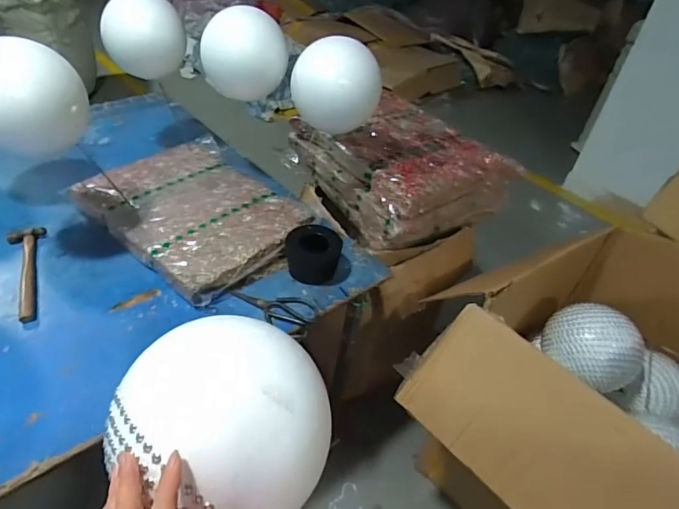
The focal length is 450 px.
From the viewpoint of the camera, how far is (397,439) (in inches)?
57.20

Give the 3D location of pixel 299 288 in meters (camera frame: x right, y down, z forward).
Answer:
(-0.087, 0.071, 0.940)

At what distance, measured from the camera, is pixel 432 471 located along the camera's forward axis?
1377 mm

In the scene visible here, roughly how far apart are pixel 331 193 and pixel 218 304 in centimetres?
53.5

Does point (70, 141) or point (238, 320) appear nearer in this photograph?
point (238, 320)

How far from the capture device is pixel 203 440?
32.6cm

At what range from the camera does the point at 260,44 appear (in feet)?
3.173

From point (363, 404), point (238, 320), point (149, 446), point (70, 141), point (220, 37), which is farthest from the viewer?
point (363, 404)

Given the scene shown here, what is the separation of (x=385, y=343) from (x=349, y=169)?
0.602 m

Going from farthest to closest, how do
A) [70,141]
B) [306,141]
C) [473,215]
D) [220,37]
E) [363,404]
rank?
[363,404] > [306,141] > [473,215] > [220,37] > [70,141]

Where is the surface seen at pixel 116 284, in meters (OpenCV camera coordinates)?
(-0.458, 0.061, 0.892)

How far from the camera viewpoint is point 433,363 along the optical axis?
903mm

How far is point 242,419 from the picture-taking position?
335mm

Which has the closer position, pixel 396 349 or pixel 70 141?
pixel 70 141

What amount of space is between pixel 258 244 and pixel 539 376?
1.972 feet

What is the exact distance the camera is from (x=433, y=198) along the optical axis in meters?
1.051

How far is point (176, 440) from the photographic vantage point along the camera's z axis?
0.325 metres

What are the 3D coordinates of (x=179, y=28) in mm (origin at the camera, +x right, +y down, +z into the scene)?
(-414, -582, 1129)

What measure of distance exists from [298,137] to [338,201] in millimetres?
263

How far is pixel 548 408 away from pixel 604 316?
1.074 ft

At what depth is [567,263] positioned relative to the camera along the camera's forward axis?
1.139 metres

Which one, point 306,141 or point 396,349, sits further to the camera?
point 396,349

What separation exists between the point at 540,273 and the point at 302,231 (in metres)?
0.568
